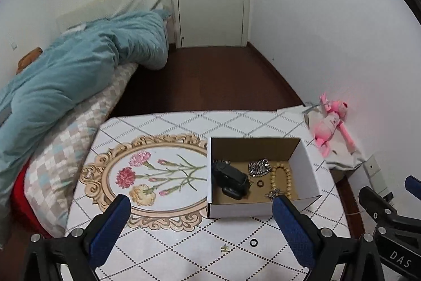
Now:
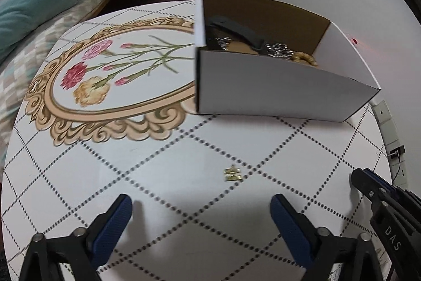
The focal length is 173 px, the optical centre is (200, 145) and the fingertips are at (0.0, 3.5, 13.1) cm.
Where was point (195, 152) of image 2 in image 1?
[206, 238]
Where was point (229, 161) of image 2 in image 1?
[223, 242]
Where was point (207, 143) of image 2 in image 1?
[213, 233]
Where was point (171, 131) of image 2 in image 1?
[194, 227]
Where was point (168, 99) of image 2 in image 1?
[192, 209]
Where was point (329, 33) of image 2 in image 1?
[298, 149]
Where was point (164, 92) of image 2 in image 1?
[189, 204]
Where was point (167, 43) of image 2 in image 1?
[189, 164]
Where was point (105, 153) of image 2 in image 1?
[158, 236]
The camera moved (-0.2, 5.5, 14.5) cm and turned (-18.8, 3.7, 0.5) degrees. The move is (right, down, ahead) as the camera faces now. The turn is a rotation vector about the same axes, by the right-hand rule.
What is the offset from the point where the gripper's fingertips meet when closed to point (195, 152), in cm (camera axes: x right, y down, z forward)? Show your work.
Same point in image 1: (206, 238)
Lens distortion: too large to triangulate
Depth ≈ 13.9 cm
Right of the camera = (x - centre x) · depth / focal length = (195 - 200) · 13.9 / 173 = -0.4 cm
Down from the camera = (y - centre y) · depth / focal length = (152 - 145) · 13.9 / 173 = 0.6 cm
Offset = (right, down, depth) - fingertips = (-0.4, 0.6, 13.9) - (0.0, 3.5, 13.1) = (-0.4, -2.9, 0.8) cm
Would closing now pinch that exact spot? no
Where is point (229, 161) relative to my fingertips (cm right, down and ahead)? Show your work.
Same point in image 1: (223, 242)
Lens distortion: too large to triangulate
Depth ≈ 13.7 cm
Right of the camera = (x - centre x) · depth / focal length = (229 - 200) · 13.7 / 173 = 2.3 cm
Down from the camera = (y - centre y) · depth / focal length = (161 - 145) · 13.7 / 173 = 1.3 cm
Offset = (right, down, depth) - fingertips = (2.3, 1.3, 13.7) - (0.0, 3.5, 13.1) = (2.3, -2.2, 0.6) cm
Would closing now pinch that exact spot? no
